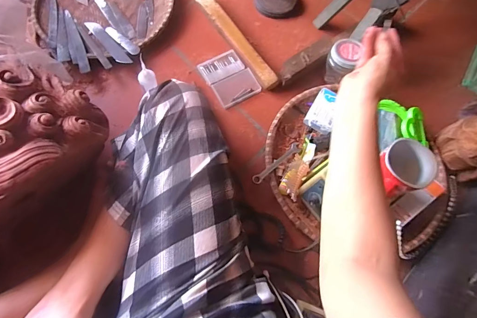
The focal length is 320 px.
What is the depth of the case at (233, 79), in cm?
72.6
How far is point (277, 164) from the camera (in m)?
0.625
